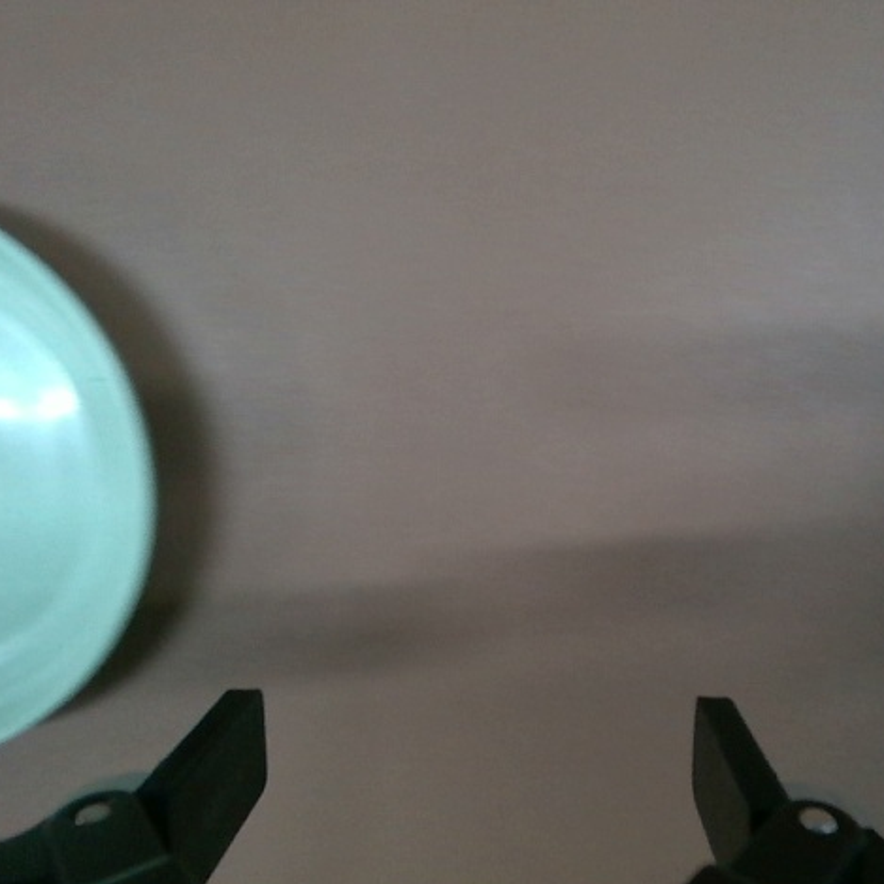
With sorted(objs, key=lambda o: -o.x), would the mint-green plate seen at (36,489) appear after or before a detection at the image's centre column? Answer: After
Suppose the arm on whichever side of the frame is closer handles the mint-green plate seen at (36,489). Is that the right-side arm? Answer: No
